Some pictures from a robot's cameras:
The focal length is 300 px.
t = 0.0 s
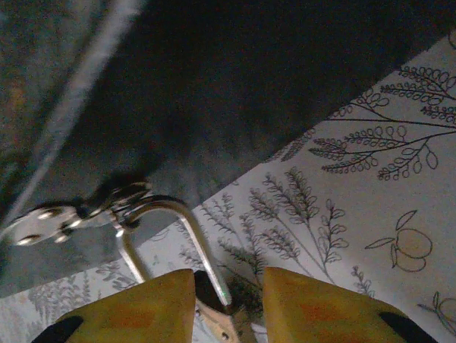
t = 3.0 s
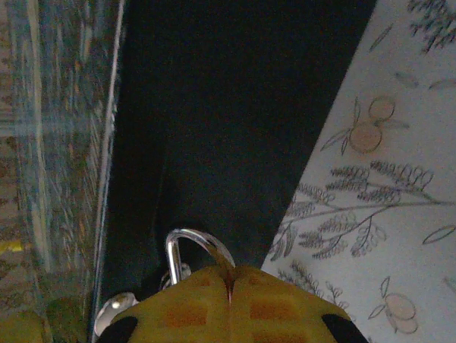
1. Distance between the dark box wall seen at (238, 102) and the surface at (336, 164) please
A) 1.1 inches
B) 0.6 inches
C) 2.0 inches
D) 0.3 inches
C) 2.0 inches
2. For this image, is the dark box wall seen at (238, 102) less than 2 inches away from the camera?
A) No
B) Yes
A) No
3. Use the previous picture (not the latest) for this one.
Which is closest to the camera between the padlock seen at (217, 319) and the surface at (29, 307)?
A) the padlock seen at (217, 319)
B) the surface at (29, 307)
A) the padlock seen at (217, 319)
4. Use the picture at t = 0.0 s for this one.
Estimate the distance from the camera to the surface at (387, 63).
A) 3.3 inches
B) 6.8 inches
A) 3.3 inches
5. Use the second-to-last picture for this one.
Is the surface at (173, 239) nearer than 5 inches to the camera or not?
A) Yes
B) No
B) No
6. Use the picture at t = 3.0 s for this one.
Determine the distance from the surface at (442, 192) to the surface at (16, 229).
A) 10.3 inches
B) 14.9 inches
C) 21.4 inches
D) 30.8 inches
D) 30.8 inches
